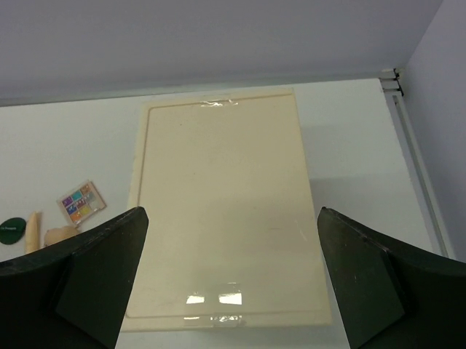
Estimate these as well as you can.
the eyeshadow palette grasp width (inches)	3
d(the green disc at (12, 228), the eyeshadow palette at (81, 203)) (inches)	5
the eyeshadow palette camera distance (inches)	21
